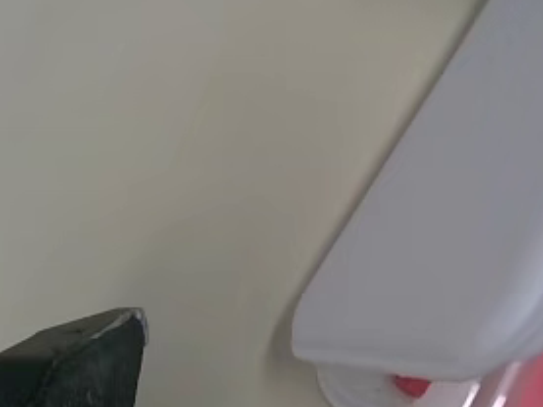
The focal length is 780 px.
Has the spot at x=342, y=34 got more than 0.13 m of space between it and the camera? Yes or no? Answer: Yes.
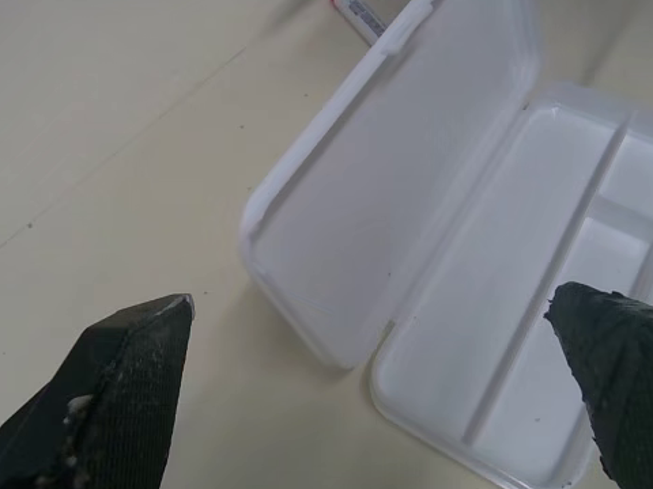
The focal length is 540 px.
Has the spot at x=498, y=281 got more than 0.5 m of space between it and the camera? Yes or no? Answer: No.
